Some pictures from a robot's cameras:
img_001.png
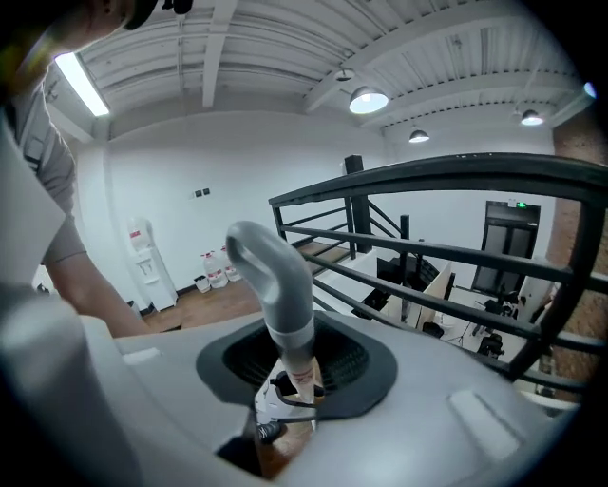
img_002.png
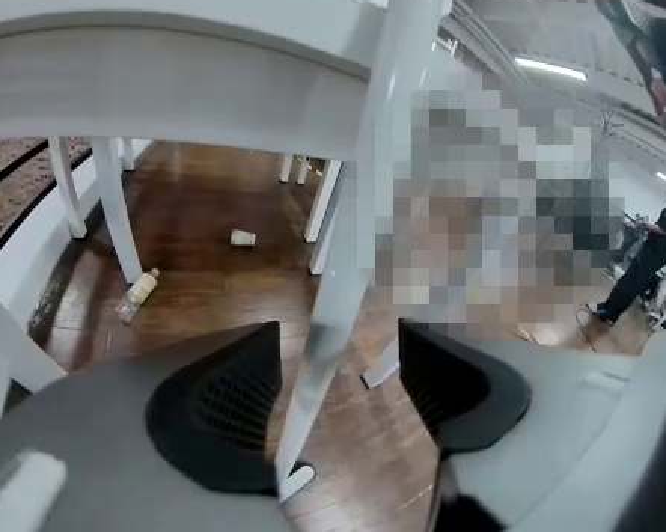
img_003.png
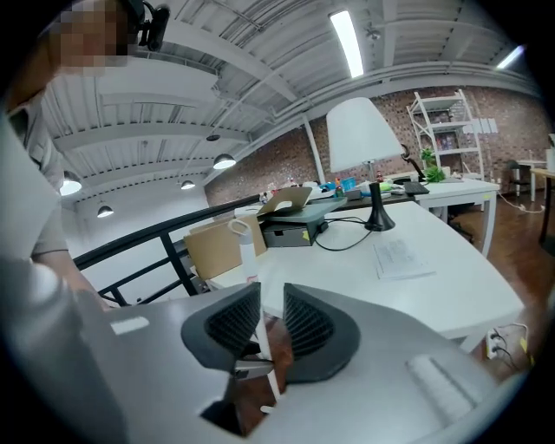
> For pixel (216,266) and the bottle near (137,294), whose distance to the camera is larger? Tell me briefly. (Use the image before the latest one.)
That's pixel (216,266).
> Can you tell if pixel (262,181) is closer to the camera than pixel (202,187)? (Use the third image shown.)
yes
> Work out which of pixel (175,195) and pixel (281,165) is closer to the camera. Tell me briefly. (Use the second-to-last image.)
The closer one is pixel (175,195).
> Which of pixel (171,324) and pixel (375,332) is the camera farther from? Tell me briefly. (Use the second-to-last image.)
Pixel (375,332) is further away.
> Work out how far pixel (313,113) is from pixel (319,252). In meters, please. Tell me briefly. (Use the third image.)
Approximately 3.37 meters.
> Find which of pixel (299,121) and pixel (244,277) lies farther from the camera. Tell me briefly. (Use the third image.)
Pixel (299,121) is further away.
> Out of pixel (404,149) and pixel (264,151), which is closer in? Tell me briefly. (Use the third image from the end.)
That would be pixel (264,151).
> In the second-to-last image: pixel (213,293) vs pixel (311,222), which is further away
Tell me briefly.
The farther one is pixel (311,222).
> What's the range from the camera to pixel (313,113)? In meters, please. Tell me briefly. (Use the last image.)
That's 2.45 meters.
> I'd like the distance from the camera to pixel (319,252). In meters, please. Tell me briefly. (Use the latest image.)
0.33 meters, roughly.
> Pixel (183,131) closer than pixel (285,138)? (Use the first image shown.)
yes
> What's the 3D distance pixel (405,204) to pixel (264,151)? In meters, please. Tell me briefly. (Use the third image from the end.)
Straight line: 4.74 meters.
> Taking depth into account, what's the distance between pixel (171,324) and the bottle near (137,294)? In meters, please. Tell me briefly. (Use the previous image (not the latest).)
That's roughly 0.15 meters.
